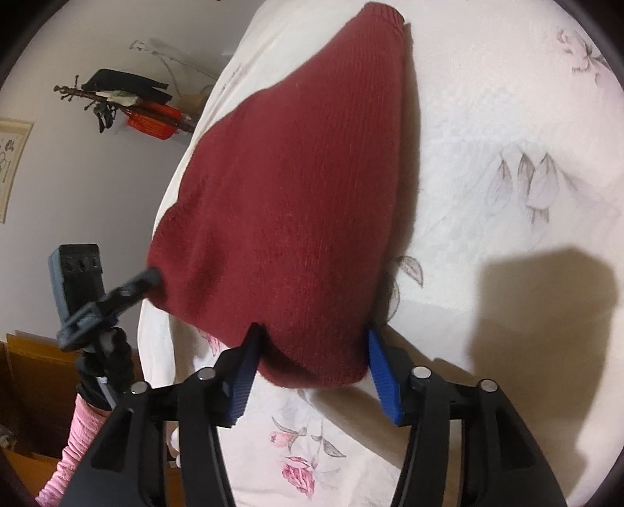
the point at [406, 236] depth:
0.117 m
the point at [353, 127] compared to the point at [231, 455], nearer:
the point at [353, 127]
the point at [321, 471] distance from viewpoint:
0.111 m
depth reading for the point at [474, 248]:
0.092 m
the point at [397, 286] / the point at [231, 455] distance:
0.253 m
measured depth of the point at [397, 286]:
0.114 m
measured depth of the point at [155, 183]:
1.639 m
